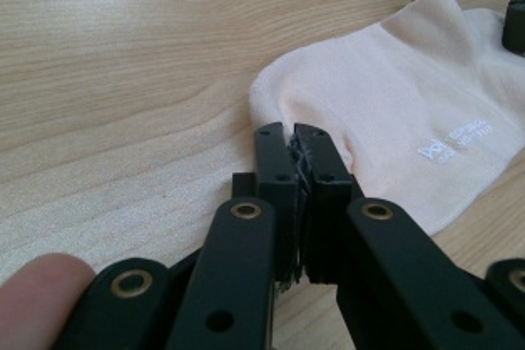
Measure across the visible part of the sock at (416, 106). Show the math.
Real size ≈ 8.2 cm
Edge pixels: (353, 31), (484, 188)
Apparent size = √((484 - 353)² + (188 - 31)²) = 204 px
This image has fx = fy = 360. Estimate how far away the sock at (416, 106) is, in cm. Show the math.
Distance = focal length × real size / apparent size = 360 × 8.2 / 204 = 14.5 cm
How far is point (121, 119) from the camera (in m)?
0.109
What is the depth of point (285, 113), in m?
0.113
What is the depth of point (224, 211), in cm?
7.2
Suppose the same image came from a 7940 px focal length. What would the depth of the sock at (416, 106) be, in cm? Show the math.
Distance = focal length × real size / apparent size = 7940 × 8.2 / 204 = 319.2 cm
